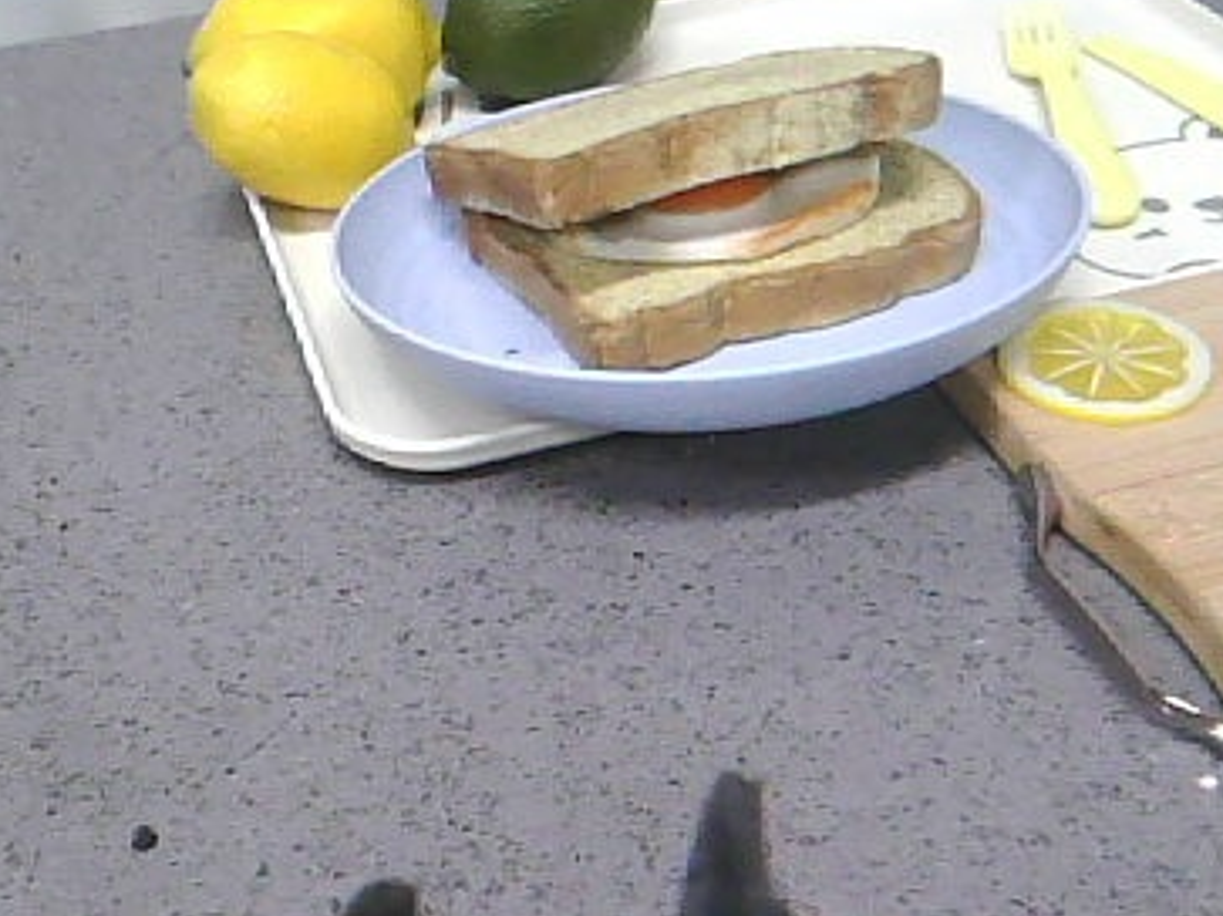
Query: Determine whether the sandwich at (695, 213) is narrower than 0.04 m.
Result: no
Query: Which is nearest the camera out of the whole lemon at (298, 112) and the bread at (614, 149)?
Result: the bread
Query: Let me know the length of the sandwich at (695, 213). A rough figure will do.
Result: 0.15 m
